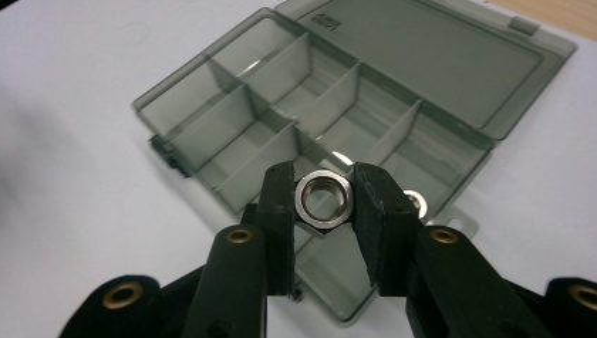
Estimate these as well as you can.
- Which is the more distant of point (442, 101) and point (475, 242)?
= point (442, 101)
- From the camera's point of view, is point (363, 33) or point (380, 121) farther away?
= point (363, 33)
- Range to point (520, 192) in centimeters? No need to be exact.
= 20
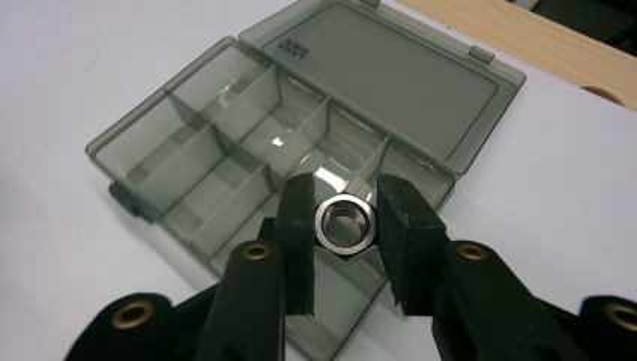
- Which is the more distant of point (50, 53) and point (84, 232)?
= point (50, 53)
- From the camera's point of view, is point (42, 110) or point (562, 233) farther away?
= point (42, 110)
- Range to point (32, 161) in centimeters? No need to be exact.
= 25
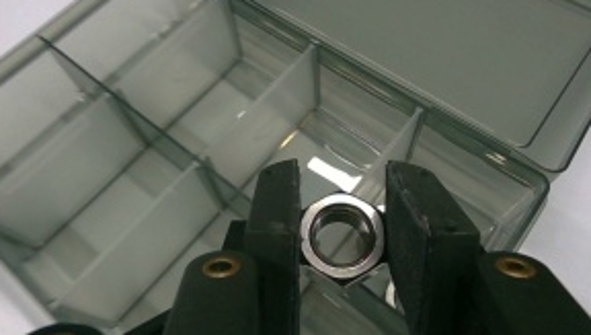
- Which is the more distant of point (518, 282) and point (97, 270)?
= point (97, 270)
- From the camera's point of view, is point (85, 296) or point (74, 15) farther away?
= point (74, 15)
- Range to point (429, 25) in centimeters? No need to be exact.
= 22
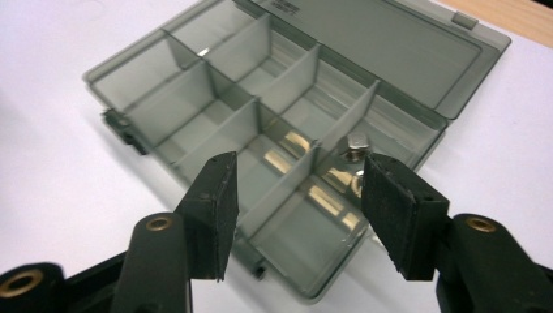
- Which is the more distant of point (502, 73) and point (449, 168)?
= point (502, 73)
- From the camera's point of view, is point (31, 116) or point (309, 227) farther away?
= point (31, 116)
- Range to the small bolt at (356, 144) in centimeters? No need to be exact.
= 19
